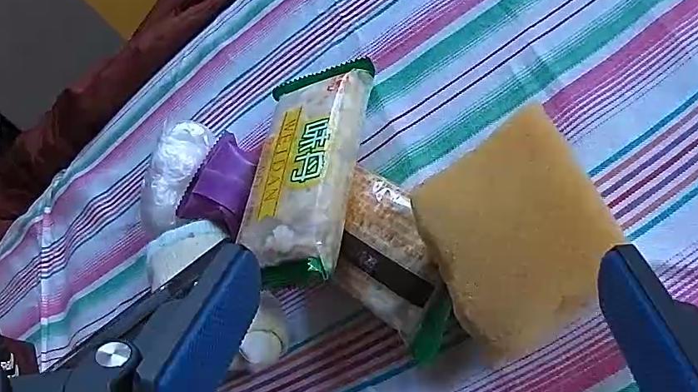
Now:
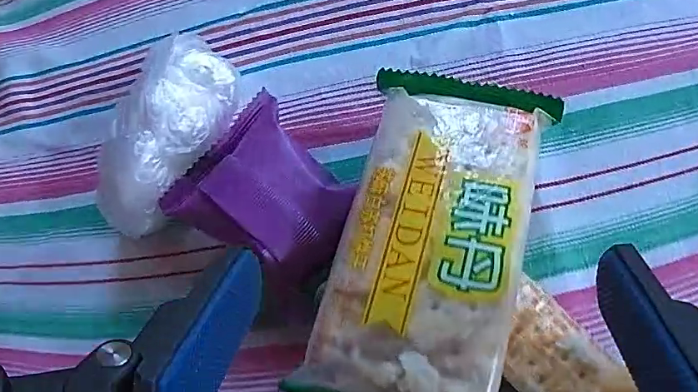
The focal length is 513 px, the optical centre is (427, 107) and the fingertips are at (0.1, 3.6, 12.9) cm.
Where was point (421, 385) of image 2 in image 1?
[283, 243]
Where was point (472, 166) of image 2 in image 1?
[311, 115]
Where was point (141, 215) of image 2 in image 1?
[169, 227]
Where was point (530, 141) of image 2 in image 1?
[344, 87]
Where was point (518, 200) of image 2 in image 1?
[335, 123]
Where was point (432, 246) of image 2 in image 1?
[288, 165]
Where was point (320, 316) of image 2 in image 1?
[239, 227]
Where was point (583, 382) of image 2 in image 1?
[414, 231]
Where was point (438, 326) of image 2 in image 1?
[292, 207]
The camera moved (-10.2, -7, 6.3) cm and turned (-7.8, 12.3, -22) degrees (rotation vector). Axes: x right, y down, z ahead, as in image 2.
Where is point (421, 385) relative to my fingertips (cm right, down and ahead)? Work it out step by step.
In image 1: (283, 243)
Lens distortion: large, but it mostly cancels out here
Corrected for the turn = (283, 243) rotated by (7.8, -12.3, 22) degrees = (130, 91)
Shift in y = 91 - 385 = -294 px
Pixels from centre = 91 - 107 = -16 px
Depth = (focal length · move down - pixels from centre · move ahead) / shift = (513 · (-7) - (-16) · 6.3) / (-294) = (-3591 - (-100.8)) / (-294) = -3490.2 / (-294) = 11.9 cm
Right of the camera ≈ -0.1 cm
Down from the camera ≈ 7.2 cm
From the fingertips = (right, down, depth) - fingertips = (-0.1, 7.2, 11.9) - (0.1, 3.6, 12.9) = (-0.2, 3.6, -1.0) cm
Between the fingers? no
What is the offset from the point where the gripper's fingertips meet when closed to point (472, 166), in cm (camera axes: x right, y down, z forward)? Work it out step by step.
In image 1: (311, 115)
Lens distortion: small
Corrected for the turn = (311, 115) rotated by (7.8, -12.3, 22) degrees = (208, -26)
Shift in x = 208 - 472 = -264 px
Pixels from centre = 208 - 427 = -219 px
Depth = (focal length · move right - pixels from centre · move ahead) / shift = (513 · (-10.2) - (-219) · 6.3) / (-264) = (-5232.6 - (-1379.7)) / (-264) = -3852.9 / (-264) = 14.6 cm
Right of the camera = (x - centre x) · depth / focal length = (472 - 427) · 14.6 / 513 = 1.3 cm
Down from the camera = (y - centre y) · depth / focal length = (166 - 107) · 14.6 / 513 = 1.7 cm
From the fingertips = (right, down, depth) - fingertips = (1.3, 1.7, 14.6) - (0.1, 3.6, 12.9) = (1.2, -1.9, 1.7) cm
Between the fingers? no
